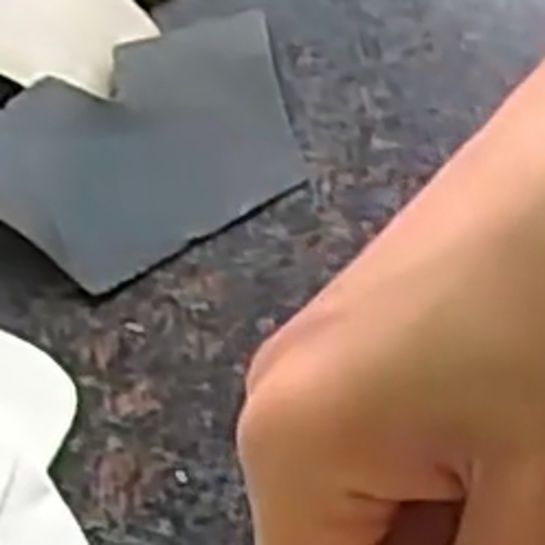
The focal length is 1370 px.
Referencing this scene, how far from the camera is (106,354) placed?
13.17 inches

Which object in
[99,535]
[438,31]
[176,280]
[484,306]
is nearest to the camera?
[484,306]

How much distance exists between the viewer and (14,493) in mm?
313

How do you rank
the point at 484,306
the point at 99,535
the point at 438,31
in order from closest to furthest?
the point at 484,306, the point at 99,535, the point at 438,31

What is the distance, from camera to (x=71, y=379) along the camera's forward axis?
0.331m

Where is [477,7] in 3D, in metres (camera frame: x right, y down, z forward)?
(0.059, -0.076, 0.388)

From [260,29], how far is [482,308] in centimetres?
17.6

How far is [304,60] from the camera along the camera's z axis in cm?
38.2

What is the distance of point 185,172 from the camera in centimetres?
35.5

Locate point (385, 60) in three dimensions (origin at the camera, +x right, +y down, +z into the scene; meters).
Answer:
(0.032, -0.059, 0.381)

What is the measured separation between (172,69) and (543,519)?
0.188 metres

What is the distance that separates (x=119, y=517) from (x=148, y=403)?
29mm

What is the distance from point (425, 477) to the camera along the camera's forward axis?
243mm

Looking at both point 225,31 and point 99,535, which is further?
point 225,31

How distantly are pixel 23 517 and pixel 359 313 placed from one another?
109mm

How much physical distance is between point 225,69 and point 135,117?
3.2 centimetres

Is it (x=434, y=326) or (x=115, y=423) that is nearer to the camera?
(x=434, y=326)

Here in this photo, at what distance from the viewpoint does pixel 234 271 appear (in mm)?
345

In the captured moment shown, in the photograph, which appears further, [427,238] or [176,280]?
[176,280]

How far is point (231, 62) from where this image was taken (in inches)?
14.92

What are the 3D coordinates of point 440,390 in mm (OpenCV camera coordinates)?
(29, 20, 232)

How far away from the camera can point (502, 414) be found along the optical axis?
23.2cm
